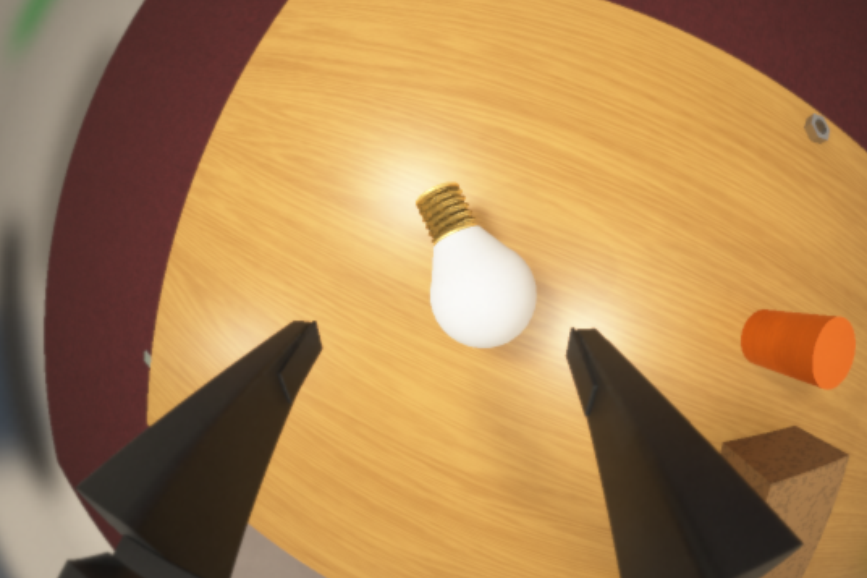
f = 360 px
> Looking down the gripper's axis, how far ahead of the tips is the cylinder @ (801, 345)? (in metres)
0.010 metres
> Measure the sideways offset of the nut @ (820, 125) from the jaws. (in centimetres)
26.8 centimetres right
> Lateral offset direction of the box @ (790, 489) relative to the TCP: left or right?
Right
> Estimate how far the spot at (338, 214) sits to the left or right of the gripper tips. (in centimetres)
7.9 centimetres left
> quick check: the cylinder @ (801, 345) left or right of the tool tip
Right
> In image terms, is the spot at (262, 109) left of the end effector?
Yes
